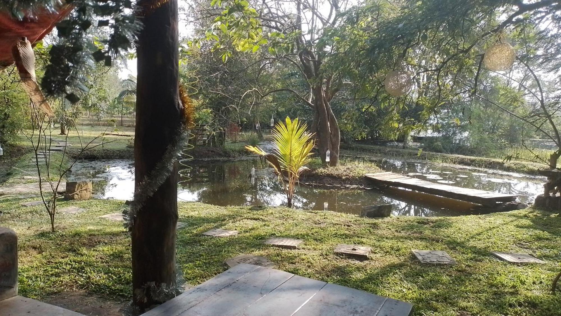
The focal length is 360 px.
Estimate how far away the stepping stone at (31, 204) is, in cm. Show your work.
Edge pixels: (21, 205), (42, 202)
True size ≈ 28.9 cm
Apparent size = √((42 − 21)² + (205 − 202)²) = 21 px
Depth = focal length × true size / apparent size = 360 × 28.9 / 21 = 495.4 cm
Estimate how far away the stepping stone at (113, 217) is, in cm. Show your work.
Edge pixels: (100, 216), (123, 218)
True size ≈ 28.4 cm
Apparent size = √((123 − 100)² + (218 − 216)²) = 23 px
Depth = focal length × true size / apparent size = 360 × 28.4 / 23 = 444.5 cm
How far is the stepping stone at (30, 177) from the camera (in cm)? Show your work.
Edge pixels: (22, 177), (38, 178)
True size ≈ 29.7 cm
Apparent size = √((38 − 22)² + (178 − 177)²) = 16 px
Depth = focal length × true size / apparent size = 360 × 29.7 / 16 = 668.2 cm
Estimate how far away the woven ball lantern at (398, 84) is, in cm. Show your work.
Edge pixels: (383, 83), (412, 83)
True size ≈ 32.1 cm
Apparent size = 412 − 383 = 29 px
Depth = focal length × true size / apparent size = 360 × 32.1 / 29 = 398.5 cm
